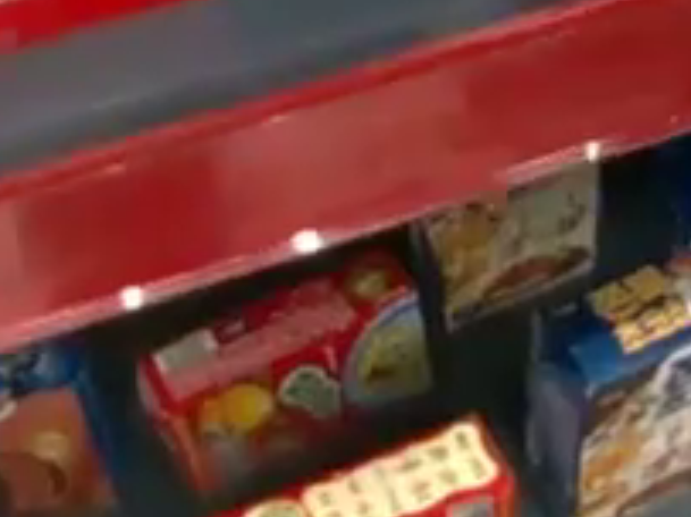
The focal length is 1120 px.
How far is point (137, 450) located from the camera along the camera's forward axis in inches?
25.68

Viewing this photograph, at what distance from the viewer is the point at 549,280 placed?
0.699 meters

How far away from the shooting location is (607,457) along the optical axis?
0.542 metres

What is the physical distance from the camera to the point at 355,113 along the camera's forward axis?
0.261 meters

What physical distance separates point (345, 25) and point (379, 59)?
0.012 metres

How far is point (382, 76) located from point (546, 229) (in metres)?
0.419

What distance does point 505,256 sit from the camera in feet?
2.182

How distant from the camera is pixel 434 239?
2.051 ft

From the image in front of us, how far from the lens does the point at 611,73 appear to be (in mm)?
275

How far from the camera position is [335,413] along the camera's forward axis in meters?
0.643

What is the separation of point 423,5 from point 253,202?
6.3 centimetres

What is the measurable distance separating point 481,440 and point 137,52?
0.343 metres

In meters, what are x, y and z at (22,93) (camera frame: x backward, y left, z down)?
(-0.257, 0.076, -0.039)

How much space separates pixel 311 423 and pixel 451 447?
0.110 m

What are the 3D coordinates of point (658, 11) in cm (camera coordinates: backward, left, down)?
(-27.0, -7.6, -6.0)

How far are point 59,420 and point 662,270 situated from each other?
31.4 cm

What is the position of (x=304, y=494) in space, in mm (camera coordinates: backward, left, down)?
(-544, 20, 111)

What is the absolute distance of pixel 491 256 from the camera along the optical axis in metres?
0.659
